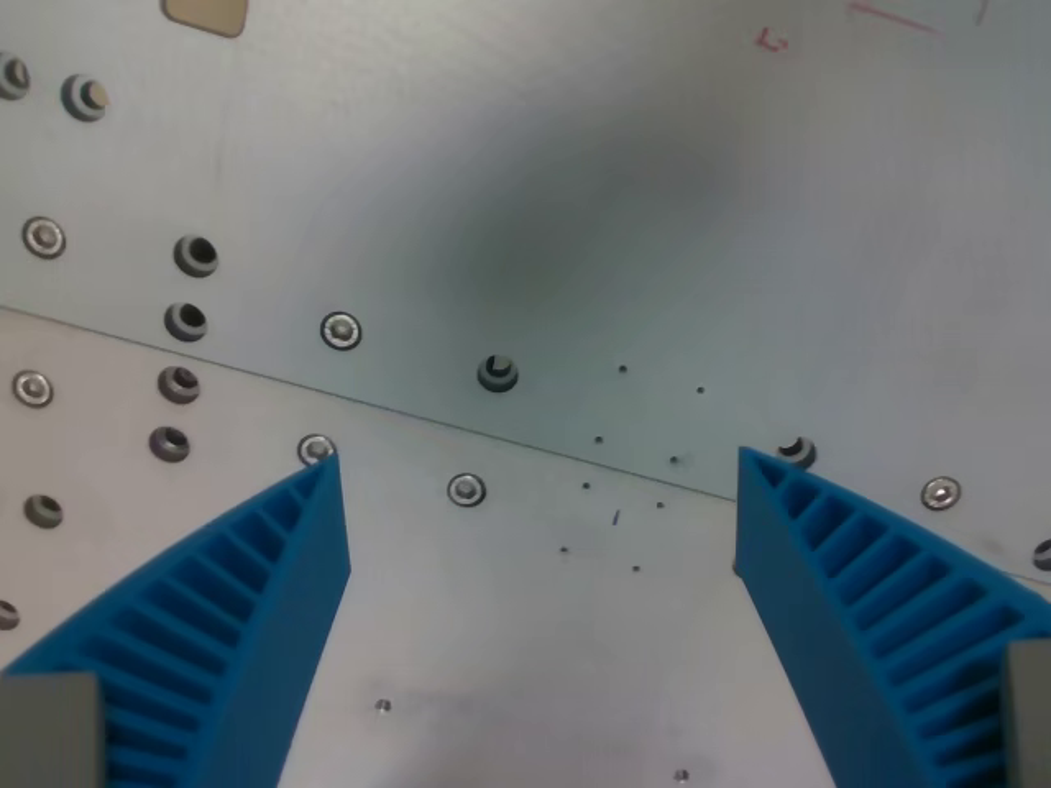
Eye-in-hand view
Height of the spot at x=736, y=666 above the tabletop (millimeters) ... 0
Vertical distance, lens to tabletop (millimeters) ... 394
